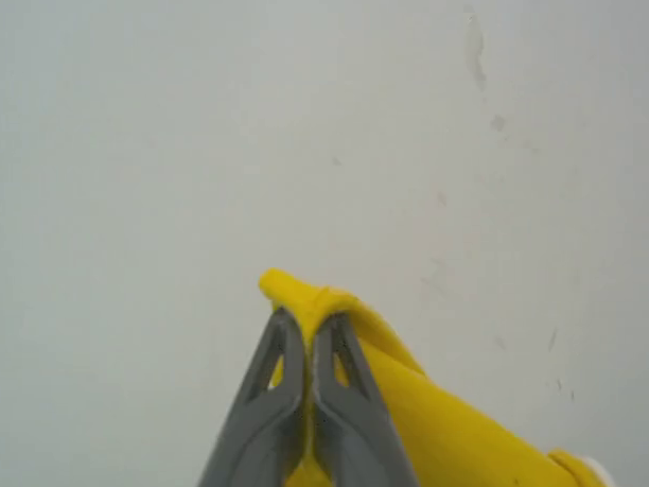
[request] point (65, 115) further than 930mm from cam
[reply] Nope
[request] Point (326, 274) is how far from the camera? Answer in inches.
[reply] 22.8in
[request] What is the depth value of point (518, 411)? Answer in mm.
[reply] 616mm
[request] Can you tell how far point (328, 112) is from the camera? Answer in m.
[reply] 0.564m
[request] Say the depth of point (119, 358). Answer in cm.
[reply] 57.5cm
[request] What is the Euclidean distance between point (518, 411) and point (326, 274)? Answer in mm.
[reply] 281mm
